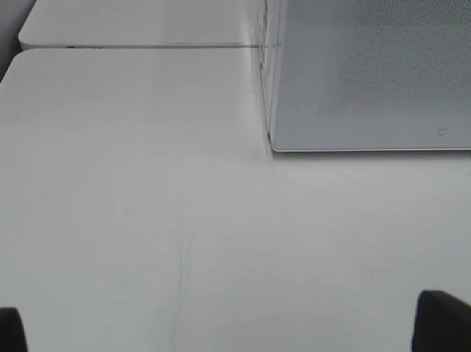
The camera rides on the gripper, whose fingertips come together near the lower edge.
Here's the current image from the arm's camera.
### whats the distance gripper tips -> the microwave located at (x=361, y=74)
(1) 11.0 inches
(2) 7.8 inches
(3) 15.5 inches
3

